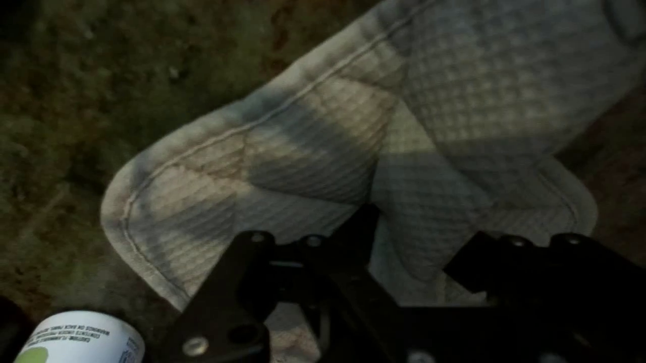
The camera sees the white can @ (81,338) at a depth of 17 cm.
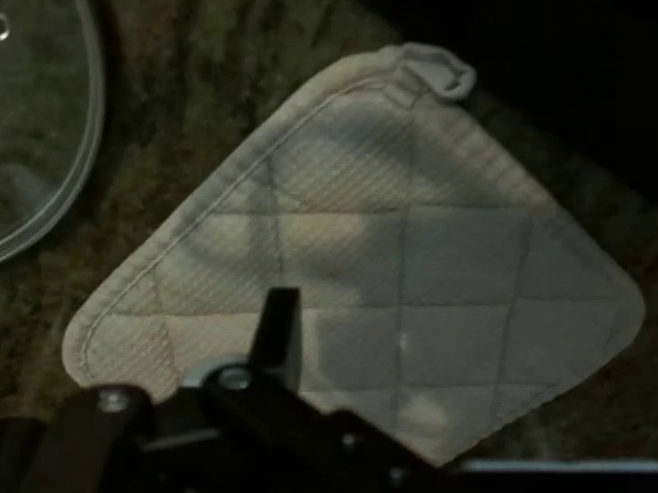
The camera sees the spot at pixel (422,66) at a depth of 24 cm.
